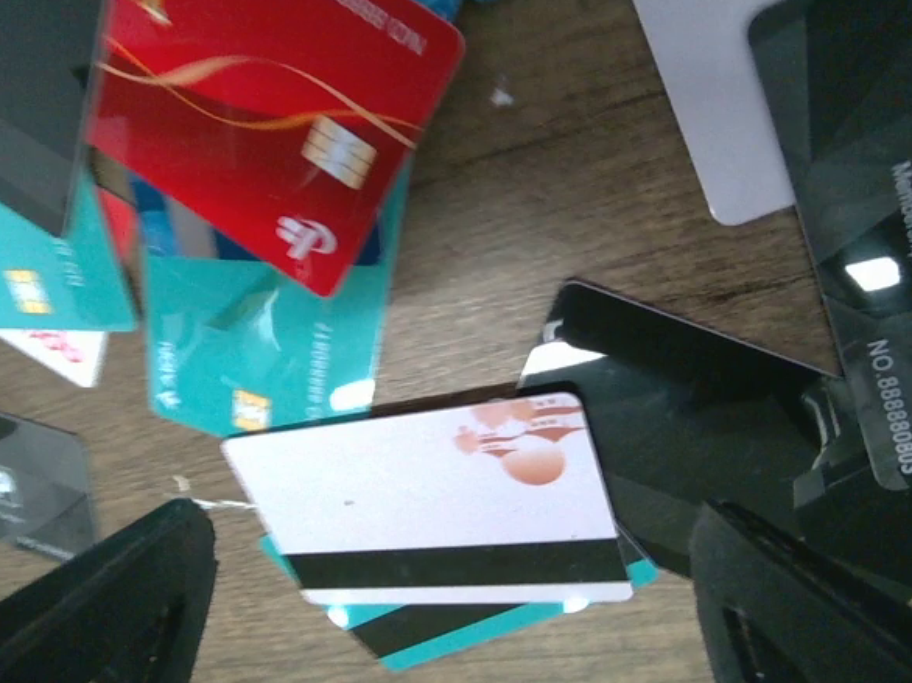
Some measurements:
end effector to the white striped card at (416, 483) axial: 1.4 inches
